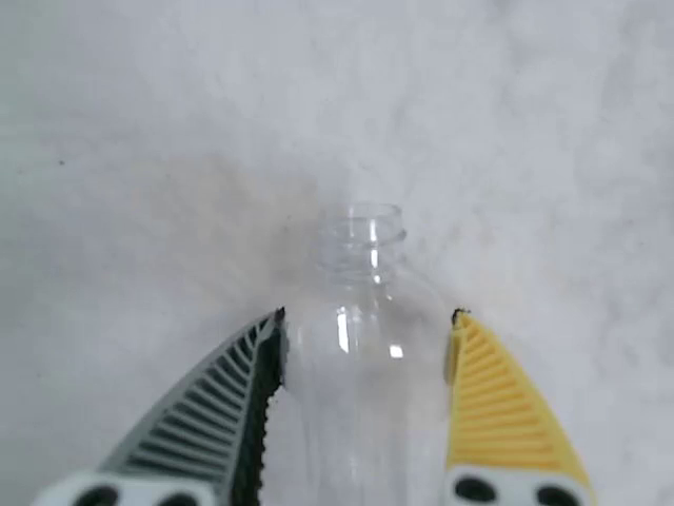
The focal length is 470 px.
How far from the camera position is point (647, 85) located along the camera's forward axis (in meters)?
0.119

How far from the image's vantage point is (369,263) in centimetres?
13.3

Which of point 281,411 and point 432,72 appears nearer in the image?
point 432,72

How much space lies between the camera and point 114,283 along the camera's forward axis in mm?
137

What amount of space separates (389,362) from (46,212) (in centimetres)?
10.5

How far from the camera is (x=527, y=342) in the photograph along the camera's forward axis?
0.138 metres

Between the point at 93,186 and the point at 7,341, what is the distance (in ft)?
0.182

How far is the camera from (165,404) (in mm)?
91

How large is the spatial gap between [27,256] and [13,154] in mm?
28

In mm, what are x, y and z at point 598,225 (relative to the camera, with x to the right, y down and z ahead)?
(70, -8, 129)

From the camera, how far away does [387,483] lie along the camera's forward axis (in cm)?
14.7

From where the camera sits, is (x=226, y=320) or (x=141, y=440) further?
(x=226, y=320)

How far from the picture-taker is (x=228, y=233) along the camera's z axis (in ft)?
0.434

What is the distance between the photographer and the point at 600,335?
13.7 centimetres

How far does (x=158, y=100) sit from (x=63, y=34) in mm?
28

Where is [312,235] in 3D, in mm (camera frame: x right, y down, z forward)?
(-7, -5, 132)

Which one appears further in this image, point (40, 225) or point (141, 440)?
point (40, 225)
